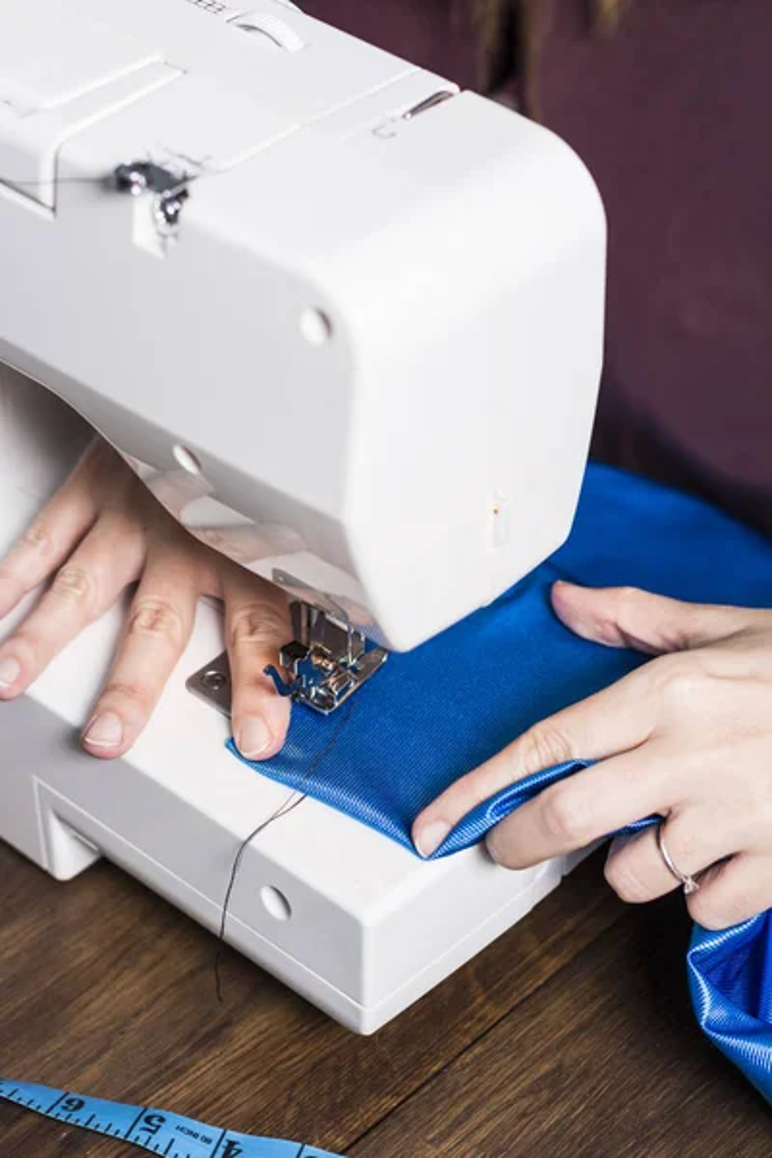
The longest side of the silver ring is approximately 19 mm.
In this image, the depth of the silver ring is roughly 683 mm.
